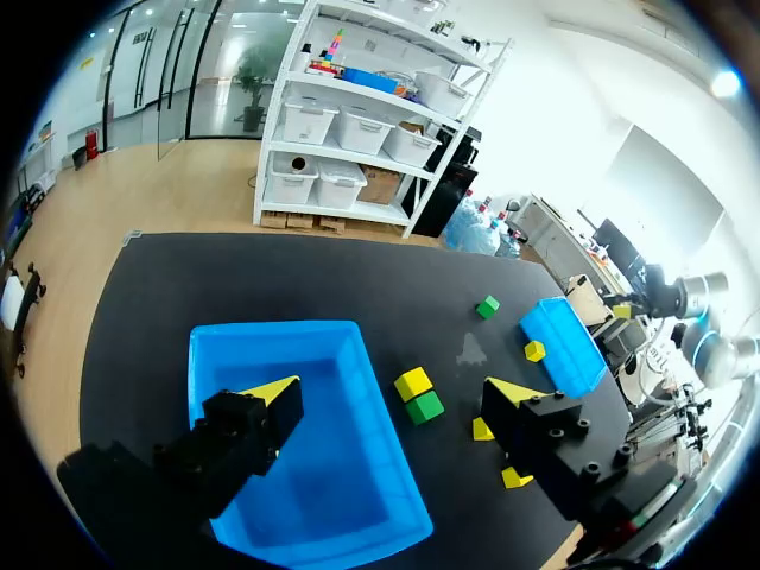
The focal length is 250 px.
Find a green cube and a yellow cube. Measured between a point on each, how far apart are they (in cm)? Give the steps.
Green cube: at (425, 406), depth ~ 26.6 cm
Yellow cube: at (412, 382), depth ~ 28.0 cm
Offset in the image plane ~ 3.0 cm
Depth offset = 28.0 - 26.6 = 1.4 cm
Total distance = sqrt(offset in the image plane**2 + depth offset**2) = sqrt(3.0**2 + 1.4**2) = 3.3 cm
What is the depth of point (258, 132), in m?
2.163
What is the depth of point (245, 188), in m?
1.599
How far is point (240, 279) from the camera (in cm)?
30.6
